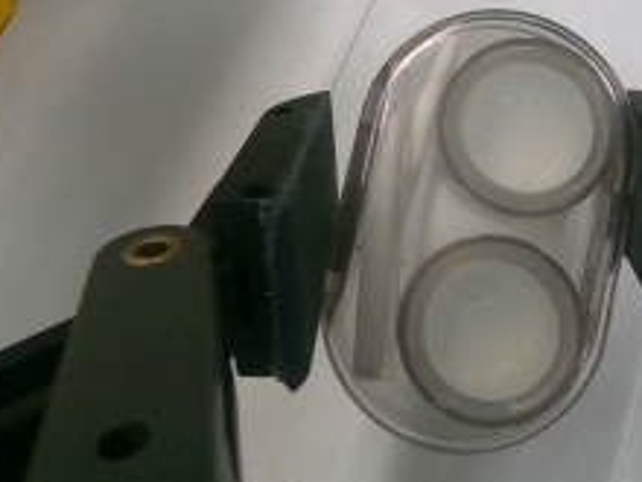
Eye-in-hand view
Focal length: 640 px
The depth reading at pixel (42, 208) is 17.3 cm.
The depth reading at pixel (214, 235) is 8.6 cm.
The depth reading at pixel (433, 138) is 9.2 cm.
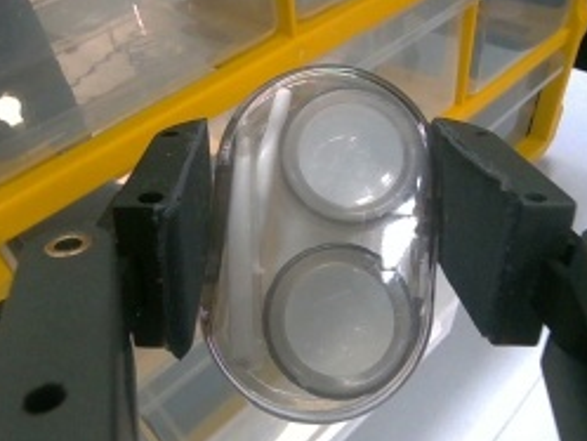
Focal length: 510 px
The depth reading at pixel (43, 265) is 7.3 cm.
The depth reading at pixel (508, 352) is 31.9 cm.
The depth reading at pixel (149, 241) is 8.2 cm.
